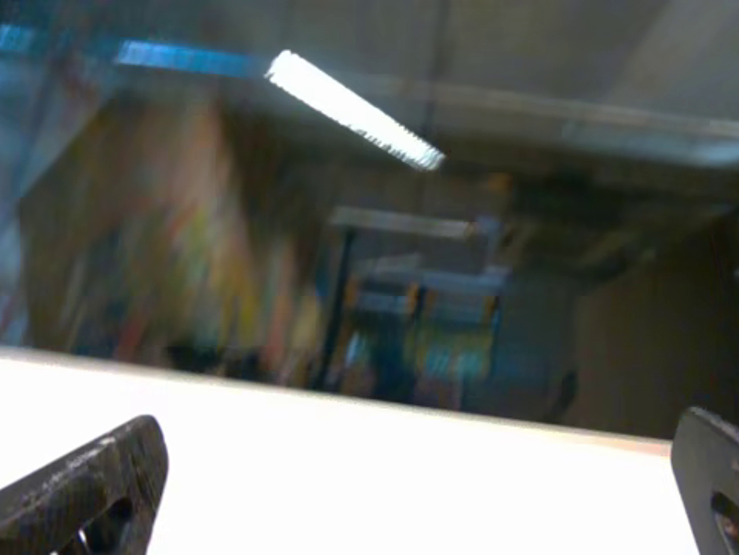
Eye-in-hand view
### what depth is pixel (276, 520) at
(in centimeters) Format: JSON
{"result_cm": 55.6}

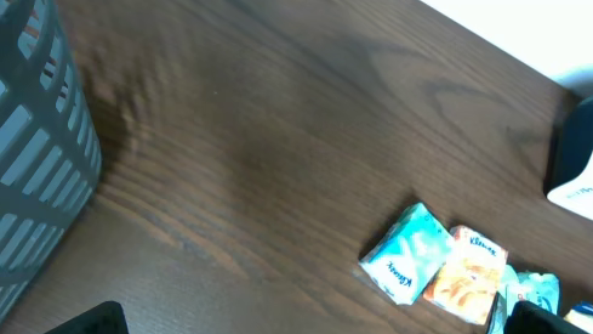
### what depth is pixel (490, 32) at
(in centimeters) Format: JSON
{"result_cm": 44.5}

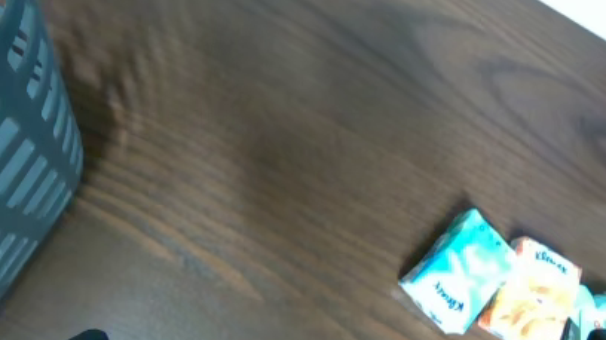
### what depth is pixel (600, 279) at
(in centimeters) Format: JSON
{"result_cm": 37.6}

